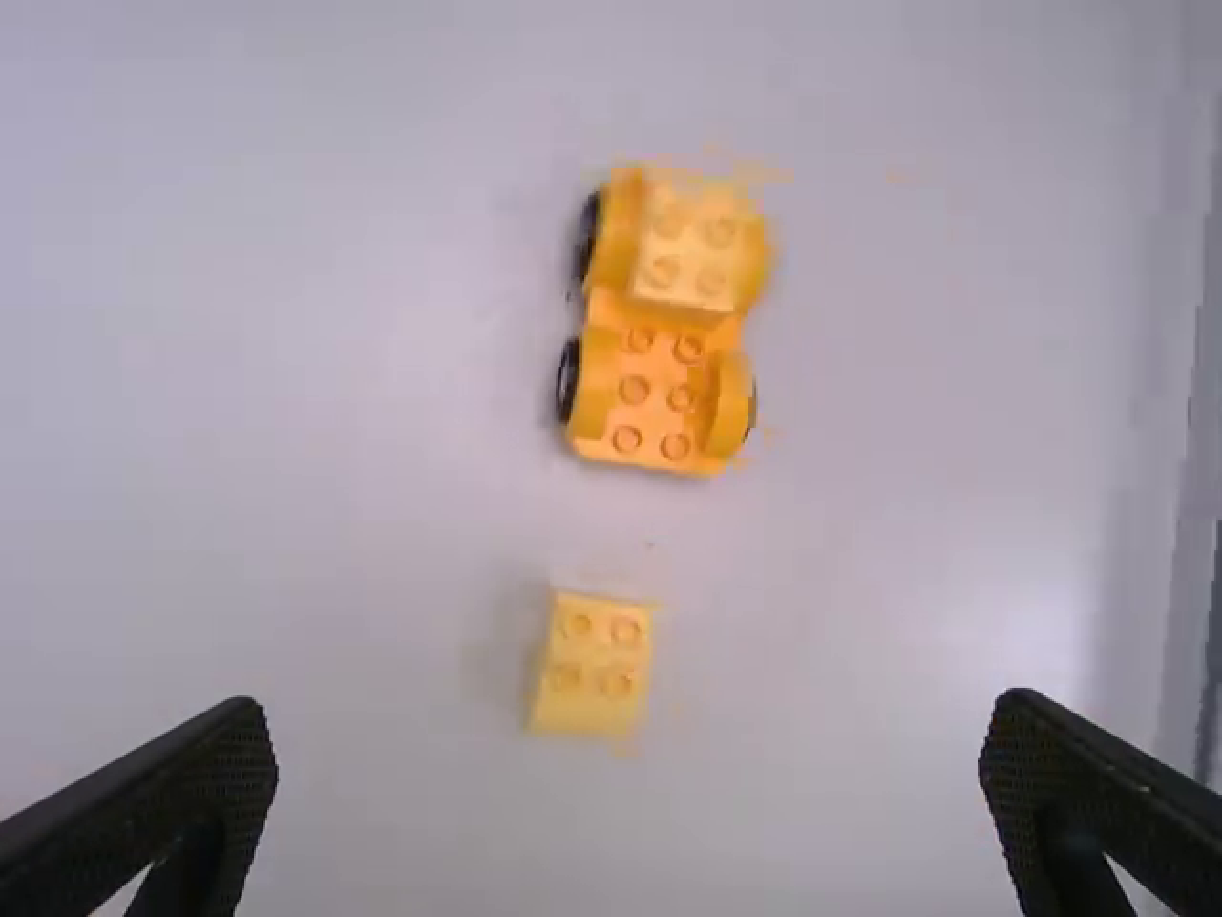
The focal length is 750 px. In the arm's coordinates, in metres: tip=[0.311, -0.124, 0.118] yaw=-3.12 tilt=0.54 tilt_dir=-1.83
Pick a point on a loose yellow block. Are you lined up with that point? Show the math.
Loose yellow block: at (596, 665)
Spot straight below the gripper: (559, 604)
Gap right in the image: about 0.011 m
Gap up in the image: about -0.019 m
Image right, in the arm's axes = (cos(yaw), sin(yaw)) = (cos(-3.12), sin(-3.12)) = (-1.000, -0.022)
Image up, in the arm's axes = (-sin(yaw), cos(yaw)) = (0.022, -1.000)
Move = gap right * image right + gap up * image up = 0.011 * (-1.000, -0.022) + (-0.019) * (0.022, -1.000) = (-0.011, 0.019) m
New position = tip + move = (0.311, -0.124) + (-0.011, 0.019) = (0.300, -0.105) m
Length of the move = sqrt((-0.011)^2 + 0.019^2) = 0.022 m
Lined up (within 0.02 m)? 0.022 >= 0.02, so no
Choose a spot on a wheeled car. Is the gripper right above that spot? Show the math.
Wheeled car: at (659, 365)
Spot straight below the gripper: (559, 604)
Gap right in the image: about 0.032 m
Gap up in the image: about 0.074 m
Image right, in the arm's axes = (cos(yaw), sin(yaw)) = (cos(-3.12), sin(-3.12)) = (-1.000, -0.022)
Image up, in the arm's axes = (-sin(yaw), cos(yaw)) = (0.022, -1.000)
Move = gap right * image right + gap up * image up = 0.032 * (-1.000, -0.022) + 0.074 * (0.022, -1.000) = (-0.030, -0.075) m
New position = tip + move = (0.311, -0.124) + (-0.030, -0.075) = (0.281, -0.199) m
Length of the move = sqrt((-0.030)^2 + (-0.075)^2) = 0.081 m
Lined up (within 0.02 m)? 0.081 >= 0.02, so no
